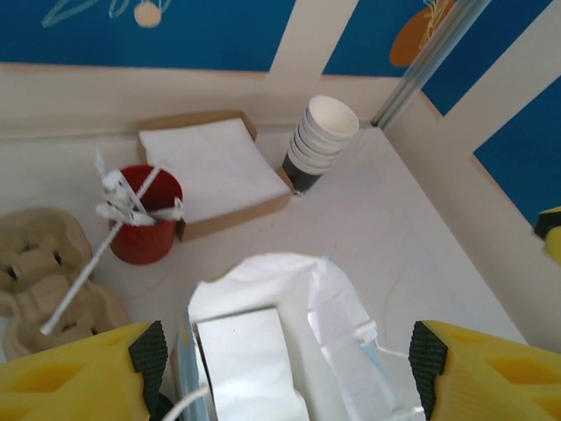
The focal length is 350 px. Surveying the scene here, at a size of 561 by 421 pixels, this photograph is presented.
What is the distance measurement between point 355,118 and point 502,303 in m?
0.549

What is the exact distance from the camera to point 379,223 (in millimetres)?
718

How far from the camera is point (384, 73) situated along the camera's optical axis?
2.639 feet

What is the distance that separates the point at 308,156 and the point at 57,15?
0.391 m

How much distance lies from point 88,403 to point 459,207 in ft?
2.872

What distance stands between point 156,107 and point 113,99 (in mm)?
74

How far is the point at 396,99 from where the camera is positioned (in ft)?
2.907

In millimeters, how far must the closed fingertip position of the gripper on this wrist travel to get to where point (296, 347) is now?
289

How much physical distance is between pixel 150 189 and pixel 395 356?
0.465 metres

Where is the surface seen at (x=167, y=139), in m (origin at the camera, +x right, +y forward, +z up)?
(-0.192, 0.584, 0.120)

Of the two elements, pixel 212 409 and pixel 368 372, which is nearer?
pixel 368 372

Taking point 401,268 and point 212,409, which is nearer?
point 212,409

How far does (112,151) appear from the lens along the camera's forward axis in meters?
0.593

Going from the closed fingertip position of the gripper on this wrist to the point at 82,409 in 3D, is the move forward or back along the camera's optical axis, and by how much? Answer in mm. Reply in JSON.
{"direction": "back", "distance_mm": 35}

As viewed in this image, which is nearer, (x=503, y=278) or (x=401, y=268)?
(x=401, y=268)

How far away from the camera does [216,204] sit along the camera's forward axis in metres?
0.546

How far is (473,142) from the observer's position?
75.8 cm

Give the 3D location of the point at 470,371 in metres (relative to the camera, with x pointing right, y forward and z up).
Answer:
(0.036, 0.065, -0.031)

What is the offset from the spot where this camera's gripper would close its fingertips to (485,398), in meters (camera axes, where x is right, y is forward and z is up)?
(0.035, -0.033, 0.001)

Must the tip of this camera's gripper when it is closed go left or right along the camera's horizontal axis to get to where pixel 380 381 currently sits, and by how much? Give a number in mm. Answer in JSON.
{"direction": "right", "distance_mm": 73}

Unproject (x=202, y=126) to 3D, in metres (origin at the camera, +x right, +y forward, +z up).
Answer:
(-0.145, 0.639, 0.154)

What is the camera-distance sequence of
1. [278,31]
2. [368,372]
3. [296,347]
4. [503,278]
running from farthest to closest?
[503,278], [278,31], [296,347], [368,372]

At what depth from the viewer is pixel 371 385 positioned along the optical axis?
263 mm

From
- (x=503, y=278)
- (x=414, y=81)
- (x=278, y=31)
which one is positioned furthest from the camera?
(x=414, y=81)

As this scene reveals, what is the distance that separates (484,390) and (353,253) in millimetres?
600

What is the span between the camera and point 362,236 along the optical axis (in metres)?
0.682

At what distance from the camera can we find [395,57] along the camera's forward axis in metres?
0.774
